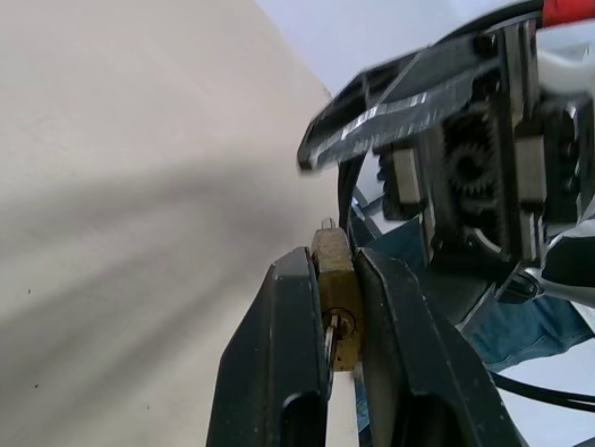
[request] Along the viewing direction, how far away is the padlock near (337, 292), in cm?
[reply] About 8.9 cm from the camera.
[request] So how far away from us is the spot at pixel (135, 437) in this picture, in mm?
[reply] Around 161 mm.
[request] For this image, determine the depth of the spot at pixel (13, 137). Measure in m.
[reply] The spot at pixel (13, 137) sits about 0.182 m away.
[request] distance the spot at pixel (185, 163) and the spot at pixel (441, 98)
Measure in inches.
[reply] It comes to 7.5 in.
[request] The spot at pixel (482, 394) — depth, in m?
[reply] It's about 0.062 m away.
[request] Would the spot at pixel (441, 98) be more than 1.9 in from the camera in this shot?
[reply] Yes.
